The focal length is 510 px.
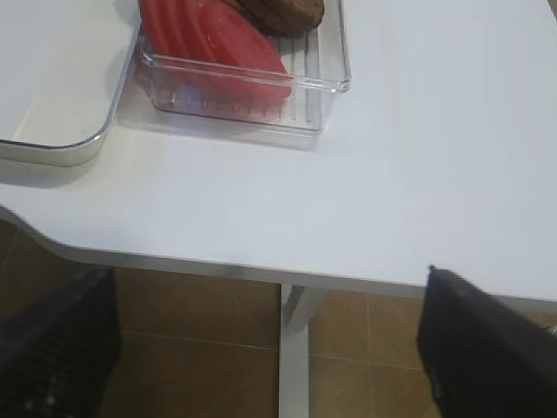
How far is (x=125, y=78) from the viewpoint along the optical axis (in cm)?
33.8

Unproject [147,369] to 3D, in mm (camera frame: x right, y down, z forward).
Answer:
(-265, 325, 1042)

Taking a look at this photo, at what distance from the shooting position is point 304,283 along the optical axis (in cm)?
30.6

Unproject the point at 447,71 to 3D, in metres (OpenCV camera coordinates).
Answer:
(0.143, -0.116, 0.433)

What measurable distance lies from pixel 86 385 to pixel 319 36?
0.367 meters

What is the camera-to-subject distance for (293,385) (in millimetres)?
1055

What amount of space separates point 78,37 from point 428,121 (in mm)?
270

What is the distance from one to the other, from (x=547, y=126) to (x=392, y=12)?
170 mm

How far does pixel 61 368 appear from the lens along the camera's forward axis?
92mm

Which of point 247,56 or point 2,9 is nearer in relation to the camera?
point 247,56

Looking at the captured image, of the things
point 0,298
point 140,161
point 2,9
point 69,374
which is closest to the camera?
point 69,374

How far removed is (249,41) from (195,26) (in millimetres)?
48

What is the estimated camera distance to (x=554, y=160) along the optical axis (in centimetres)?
39.2

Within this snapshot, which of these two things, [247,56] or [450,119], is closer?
[247,56]

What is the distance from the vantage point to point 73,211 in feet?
0.963

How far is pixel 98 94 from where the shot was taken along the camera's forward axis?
348mm

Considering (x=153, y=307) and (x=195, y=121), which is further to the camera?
(x=153, y=307)

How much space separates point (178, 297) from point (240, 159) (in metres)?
0.853

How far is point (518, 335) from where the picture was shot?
8.8 centimetres

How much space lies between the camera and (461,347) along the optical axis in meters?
0.101

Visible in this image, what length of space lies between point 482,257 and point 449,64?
0.628 ft

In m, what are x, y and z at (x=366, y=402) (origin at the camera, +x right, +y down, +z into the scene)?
(0.182, 0.403, 1.075)

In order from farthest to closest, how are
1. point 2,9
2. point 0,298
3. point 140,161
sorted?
1. point 0,298
2. point 2,9
3. point 140,161
